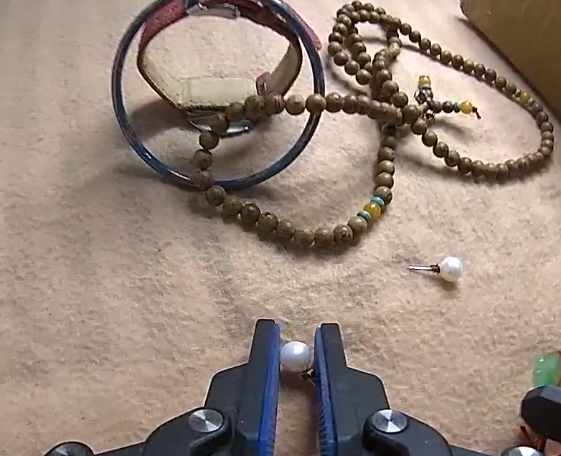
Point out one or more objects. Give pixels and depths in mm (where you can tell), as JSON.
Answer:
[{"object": "pearl stud earring", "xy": [294, 355], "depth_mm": 124}, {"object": "red watch strap", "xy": [244, 3], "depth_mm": 126}, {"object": "blue bangle", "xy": [149, 144]}]

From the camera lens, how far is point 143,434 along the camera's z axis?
11.2 cm

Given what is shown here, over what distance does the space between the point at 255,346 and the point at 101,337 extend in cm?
5.0

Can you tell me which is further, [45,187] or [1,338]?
[45,187]

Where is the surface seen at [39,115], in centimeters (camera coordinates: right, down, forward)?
(-10.0, -4.6, 15.9)

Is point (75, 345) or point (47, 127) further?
point (47, 127)

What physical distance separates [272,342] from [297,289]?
0.03 meters

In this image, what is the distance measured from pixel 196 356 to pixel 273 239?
0.152ft

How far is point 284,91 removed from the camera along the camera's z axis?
0.540 feet

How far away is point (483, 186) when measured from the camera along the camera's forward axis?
0.17m

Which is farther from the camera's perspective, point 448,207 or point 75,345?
point 448,207

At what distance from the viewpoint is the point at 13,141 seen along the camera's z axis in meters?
0.15

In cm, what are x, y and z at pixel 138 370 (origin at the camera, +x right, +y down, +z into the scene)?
(-4.2, 4.2, 12.0)

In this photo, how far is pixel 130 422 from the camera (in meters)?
0.11

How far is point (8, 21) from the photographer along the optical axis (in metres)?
0.19

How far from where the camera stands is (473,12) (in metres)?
0.23

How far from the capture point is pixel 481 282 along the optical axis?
15.0cm

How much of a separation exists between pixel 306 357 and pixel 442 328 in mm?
50
